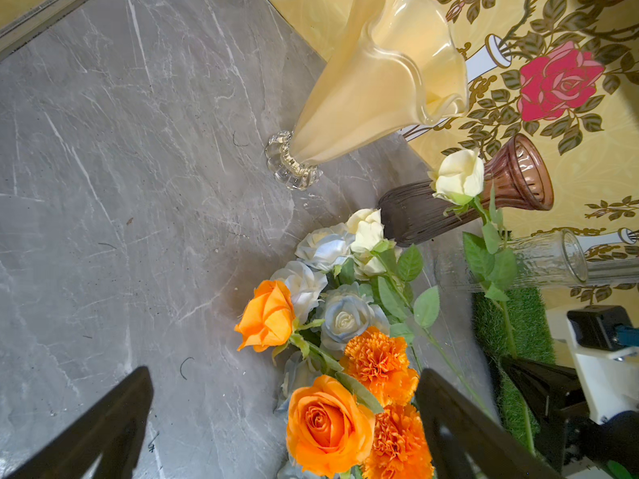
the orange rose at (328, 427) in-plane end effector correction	right 41 mm, down 151 mm
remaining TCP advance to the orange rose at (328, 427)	69 mm
